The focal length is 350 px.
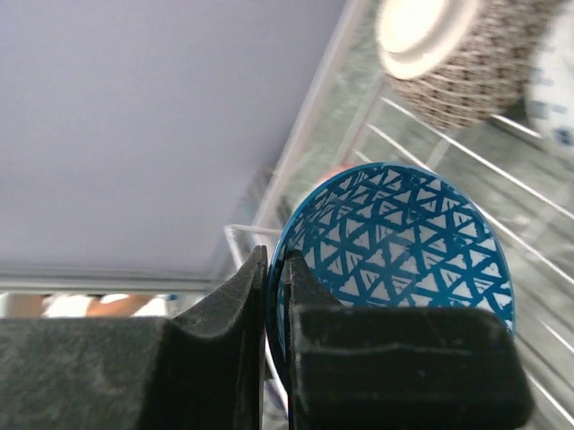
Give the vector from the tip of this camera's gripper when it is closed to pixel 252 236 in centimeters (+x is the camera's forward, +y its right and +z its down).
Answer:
(43.9, -6.6, 2.4)

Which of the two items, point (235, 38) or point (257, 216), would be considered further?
point (257, 216)

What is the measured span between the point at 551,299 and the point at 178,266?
2.024 ft

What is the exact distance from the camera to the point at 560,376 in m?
0.211

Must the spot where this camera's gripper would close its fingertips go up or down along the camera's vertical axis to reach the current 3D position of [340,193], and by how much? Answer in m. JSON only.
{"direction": "up", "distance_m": 0.025}

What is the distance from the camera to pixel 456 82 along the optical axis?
0.206m

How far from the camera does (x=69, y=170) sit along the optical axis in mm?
482

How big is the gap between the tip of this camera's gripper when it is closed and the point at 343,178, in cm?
3.9

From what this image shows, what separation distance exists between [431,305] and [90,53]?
1.419 feet

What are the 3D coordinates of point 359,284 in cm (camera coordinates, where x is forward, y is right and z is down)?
(17.4, 3.2, 3.6)

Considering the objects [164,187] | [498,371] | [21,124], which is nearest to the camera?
[498,371]

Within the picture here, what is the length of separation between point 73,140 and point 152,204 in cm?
15.2

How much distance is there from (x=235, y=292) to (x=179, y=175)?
1.598ft

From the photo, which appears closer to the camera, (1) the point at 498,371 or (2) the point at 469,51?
(1) the point at 498,371

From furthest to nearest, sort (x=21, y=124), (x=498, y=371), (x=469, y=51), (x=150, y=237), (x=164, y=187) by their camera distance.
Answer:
(x=150, y=237) > (x=164, y=187) > (x=21, y=124) > (x=469, y=51) > (x=498, y=371)

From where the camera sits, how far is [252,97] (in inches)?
19.29

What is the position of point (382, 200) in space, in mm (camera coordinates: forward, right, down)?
(170, 43, -6)

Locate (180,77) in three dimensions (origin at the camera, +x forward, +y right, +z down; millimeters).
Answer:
(441, -142, -170)

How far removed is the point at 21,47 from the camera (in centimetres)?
36.9

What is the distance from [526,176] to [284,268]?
21.2 centimetres

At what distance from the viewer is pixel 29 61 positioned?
379 mm

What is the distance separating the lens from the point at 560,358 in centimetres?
21.2

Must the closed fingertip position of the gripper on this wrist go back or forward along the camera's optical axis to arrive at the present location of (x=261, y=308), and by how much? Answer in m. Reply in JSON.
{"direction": "back", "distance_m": 0.067}

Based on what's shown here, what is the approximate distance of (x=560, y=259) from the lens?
0.219 metres

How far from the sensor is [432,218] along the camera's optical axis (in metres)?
0.173

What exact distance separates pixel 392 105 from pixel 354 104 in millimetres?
63
